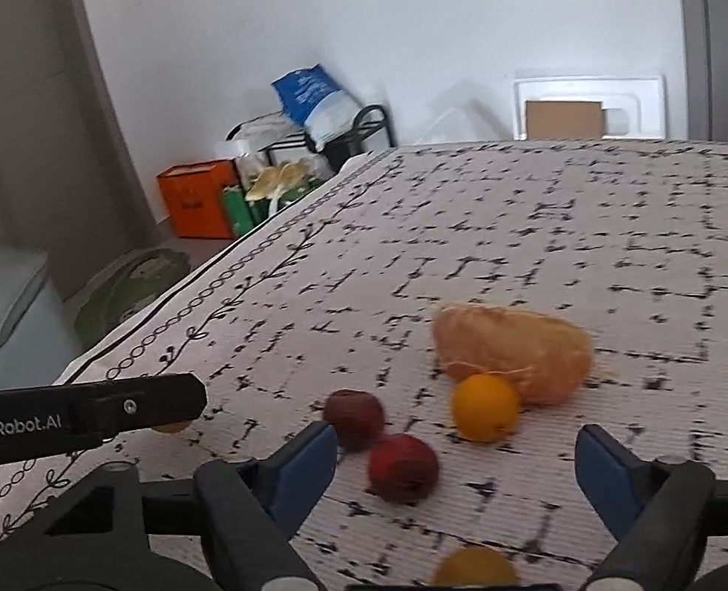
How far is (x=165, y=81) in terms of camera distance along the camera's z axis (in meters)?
2.373

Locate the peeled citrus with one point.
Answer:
[511, 353]

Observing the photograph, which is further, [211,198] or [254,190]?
[211,198]

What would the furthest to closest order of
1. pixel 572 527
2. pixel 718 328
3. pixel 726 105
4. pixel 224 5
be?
pixel 224 5
pixel 726 105
pixel 718 328
pixel 572 527

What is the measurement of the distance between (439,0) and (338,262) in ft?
5.090

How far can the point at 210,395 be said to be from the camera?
0.864ft

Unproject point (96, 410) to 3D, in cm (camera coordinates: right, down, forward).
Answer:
(-8.2, 3.4, 15.2)

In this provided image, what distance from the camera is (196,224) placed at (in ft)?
8.192

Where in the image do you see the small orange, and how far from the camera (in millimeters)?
(486, 405), 190 millimeters

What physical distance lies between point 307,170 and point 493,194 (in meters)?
1.669

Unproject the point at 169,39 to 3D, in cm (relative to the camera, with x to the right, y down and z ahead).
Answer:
(-91.7, -113.9, 221.6)

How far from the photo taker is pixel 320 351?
0.266 meters

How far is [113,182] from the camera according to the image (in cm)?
248.6

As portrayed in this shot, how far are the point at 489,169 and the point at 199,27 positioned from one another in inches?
84.06

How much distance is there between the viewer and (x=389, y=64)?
1.798m

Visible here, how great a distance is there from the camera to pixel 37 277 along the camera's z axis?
133.1 centimetres

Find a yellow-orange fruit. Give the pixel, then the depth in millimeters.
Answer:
(475, 565), 135 millimeters

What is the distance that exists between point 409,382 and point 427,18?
5.556 feet

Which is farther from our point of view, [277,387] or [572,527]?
[277,387]

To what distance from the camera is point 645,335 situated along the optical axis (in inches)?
8.51
